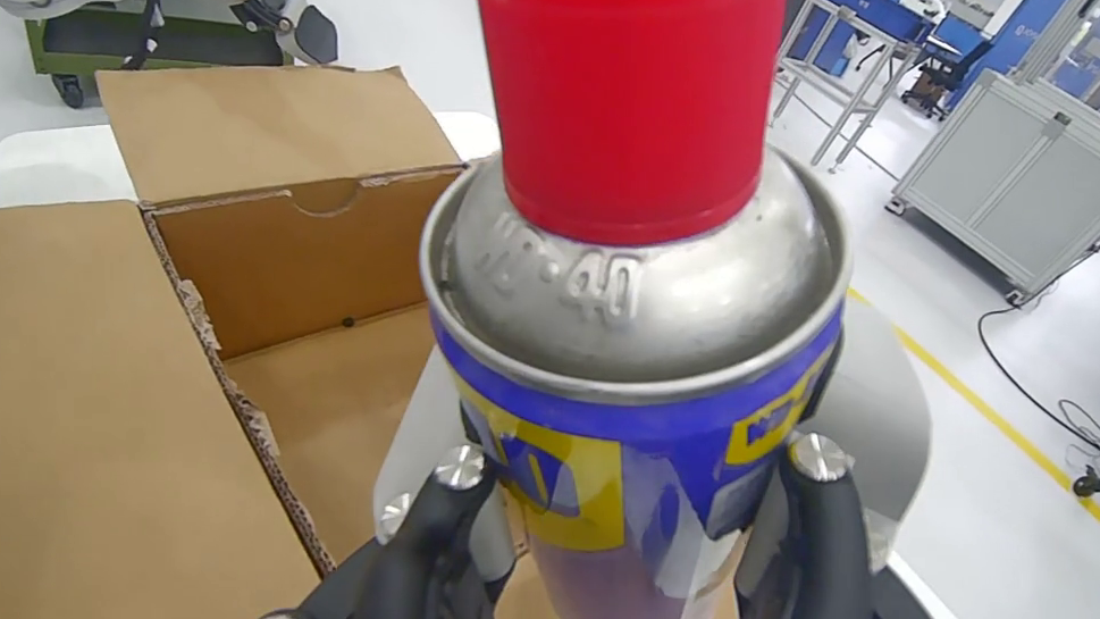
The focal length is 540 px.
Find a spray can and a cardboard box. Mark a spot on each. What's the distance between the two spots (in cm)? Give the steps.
Spray can: at (634, 284), depth ≈ 6.8 cm
Cardboard box: at (160, 404), depth ≈ 23.5 cm
Difference across the image ≈ 21.4 cm
Depth difference = 23.5 - 6.8 = 16.7 cm
Total distance = sqrt(difference across the image^2 + depth difference^2) = sqrt(21.4^2 + 16.7^2) = 27.1 cm
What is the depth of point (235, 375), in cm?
41.8
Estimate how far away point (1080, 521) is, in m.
1.73
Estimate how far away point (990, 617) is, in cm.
133.8
